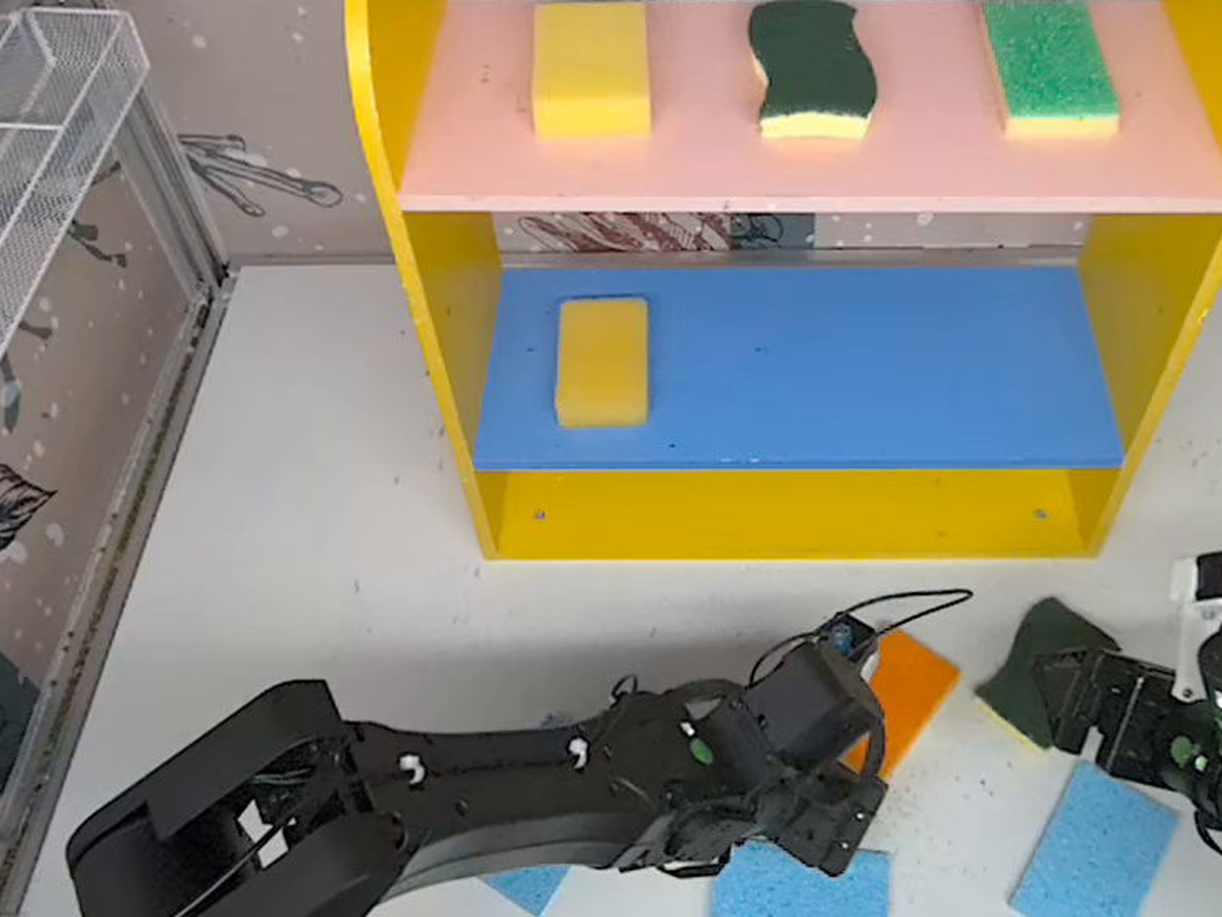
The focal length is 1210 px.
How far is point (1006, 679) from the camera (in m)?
0.919
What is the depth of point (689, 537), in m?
1.006
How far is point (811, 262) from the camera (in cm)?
128.0
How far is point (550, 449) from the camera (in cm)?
91.1
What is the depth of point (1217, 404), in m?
1.113
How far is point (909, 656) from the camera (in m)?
0.932
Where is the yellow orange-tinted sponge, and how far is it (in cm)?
(600, 342), 94.6 cm
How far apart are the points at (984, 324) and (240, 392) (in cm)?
68.6
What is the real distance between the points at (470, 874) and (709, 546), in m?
0.501
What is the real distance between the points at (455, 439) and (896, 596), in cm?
36.3
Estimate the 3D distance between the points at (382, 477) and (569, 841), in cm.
57.9
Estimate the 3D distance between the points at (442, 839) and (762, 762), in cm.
22.7
